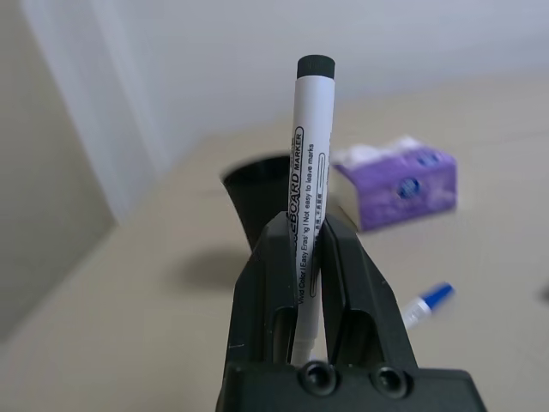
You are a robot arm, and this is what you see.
**Question:** Sliding the camera sideways to get the purple tissue pack out of the shot quickest, which way should it move, left or right?
**Answer:** left

**Question:** If the purple tissue pack were pushed straight toward the black cap @ (315,64), which way would it move from the camera's view, left or right?
**Answer:** left

**Question:** Dragging both straight at the camera, does the purple tissue pack reach it after the black cap @ (315,64)?
**Answer:** yes

